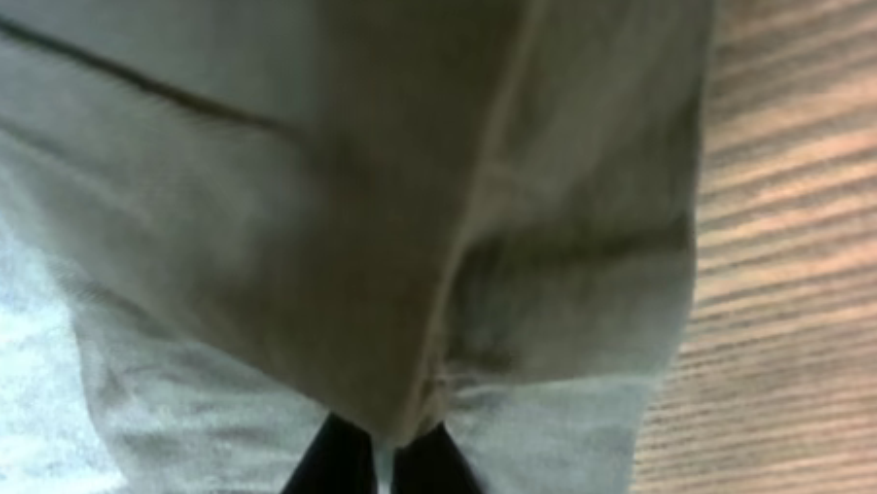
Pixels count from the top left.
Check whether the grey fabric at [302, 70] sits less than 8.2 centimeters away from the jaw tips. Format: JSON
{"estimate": true}
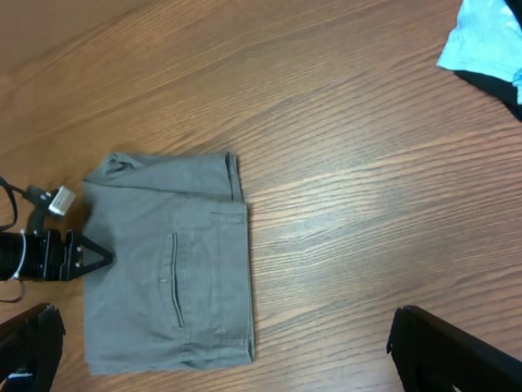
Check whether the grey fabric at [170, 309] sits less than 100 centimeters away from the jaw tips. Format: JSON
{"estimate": true}
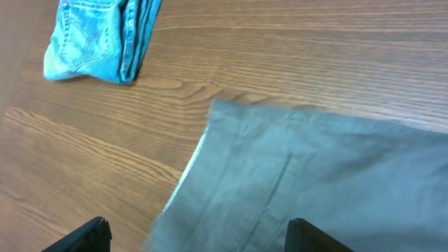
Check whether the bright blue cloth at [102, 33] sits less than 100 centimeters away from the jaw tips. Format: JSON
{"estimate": true}
